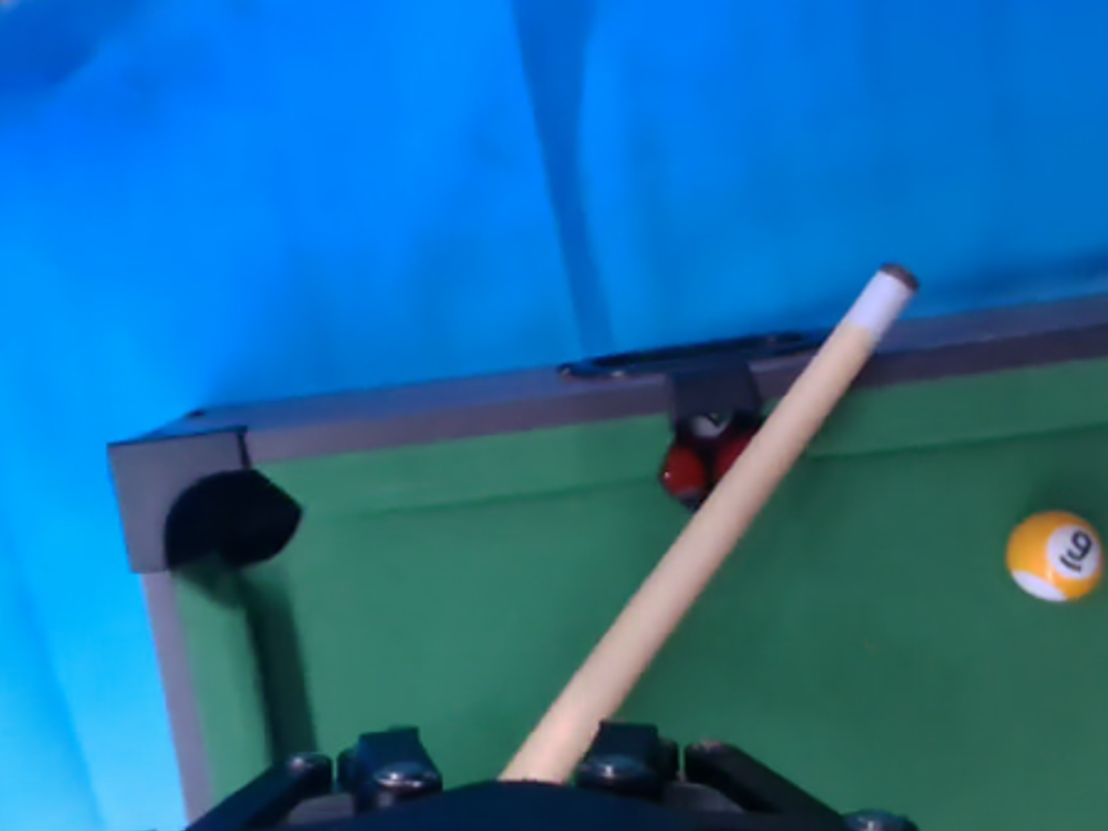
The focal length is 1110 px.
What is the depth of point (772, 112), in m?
0.37
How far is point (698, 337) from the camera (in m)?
0.38
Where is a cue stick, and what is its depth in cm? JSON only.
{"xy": [706, 535], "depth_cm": 30.8}
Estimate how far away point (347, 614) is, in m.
0.35
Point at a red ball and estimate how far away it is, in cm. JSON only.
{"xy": [693, 463], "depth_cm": 36.0}
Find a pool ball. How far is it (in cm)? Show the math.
Pixel: (1057, 557)
Opposite edges: (1054, 510), (1054, 599)
Apparent span = 599 - 510 = 89 px
Actual span ≈ 2.5 cm
Distance from the camera = focal length * actual span / apparent span = 1110 * 2.5 / 89 = 31.2 cm
